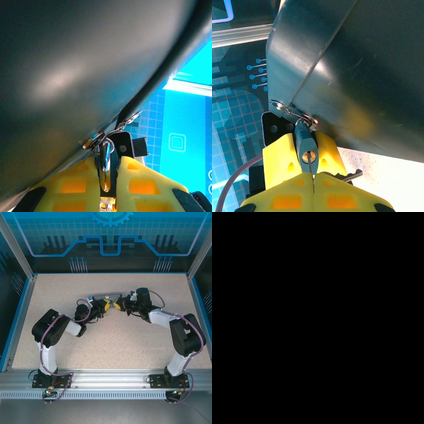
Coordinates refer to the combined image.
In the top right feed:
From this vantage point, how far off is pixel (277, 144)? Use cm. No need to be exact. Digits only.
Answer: 13
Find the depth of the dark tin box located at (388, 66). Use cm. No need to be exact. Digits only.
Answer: 5
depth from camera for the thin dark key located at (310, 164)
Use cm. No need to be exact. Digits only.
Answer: 11
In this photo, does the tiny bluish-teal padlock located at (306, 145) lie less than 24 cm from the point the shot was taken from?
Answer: yep
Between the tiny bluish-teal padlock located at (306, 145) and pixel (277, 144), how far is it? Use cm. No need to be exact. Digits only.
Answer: 3
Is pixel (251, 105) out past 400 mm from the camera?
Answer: yep
